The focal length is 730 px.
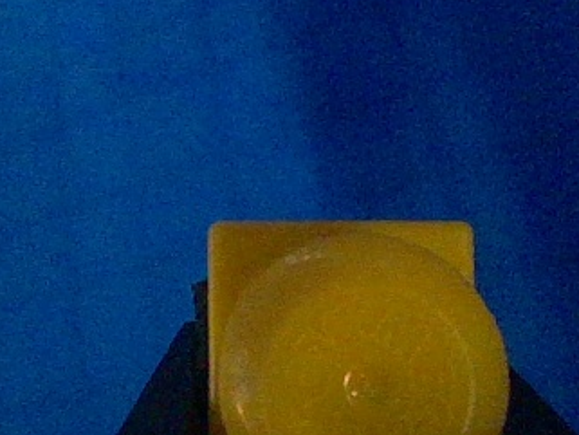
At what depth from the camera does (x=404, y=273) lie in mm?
75

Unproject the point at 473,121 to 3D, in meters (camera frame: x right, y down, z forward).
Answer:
(0.058, -0.031, 0.236)

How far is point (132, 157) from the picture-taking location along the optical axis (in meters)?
0.268

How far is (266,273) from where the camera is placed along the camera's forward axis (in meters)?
0.080

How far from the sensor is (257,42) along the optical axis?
0.265 m

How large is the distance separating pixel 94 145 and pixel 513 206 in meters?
0.152

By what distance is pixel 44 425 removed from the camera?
252mm

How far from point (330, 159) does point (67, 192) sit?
0.337 feet

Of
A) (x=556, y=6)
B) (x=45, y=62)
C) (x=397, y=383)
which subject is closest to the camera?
(x=397, y=383)

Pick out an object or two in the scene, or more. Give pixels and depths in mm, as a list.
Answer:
- yellow block (359,372): 71 mm

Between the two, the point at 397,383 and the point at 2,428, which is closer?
the point at 397,383

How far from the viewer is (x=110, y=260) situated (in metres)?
0.259

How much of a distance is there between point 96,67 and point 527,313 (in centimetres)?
18.3

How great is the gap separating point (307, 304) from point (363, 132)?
0.576 ft

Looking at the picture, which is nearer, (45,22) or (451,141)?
(451,141)

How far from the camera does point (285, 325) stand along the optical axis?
7.3 cm

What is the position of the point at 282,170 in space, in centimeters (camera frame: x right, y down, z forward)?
(-0.3, -1.6, 24.8)

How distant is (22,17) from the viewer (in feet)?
1.023
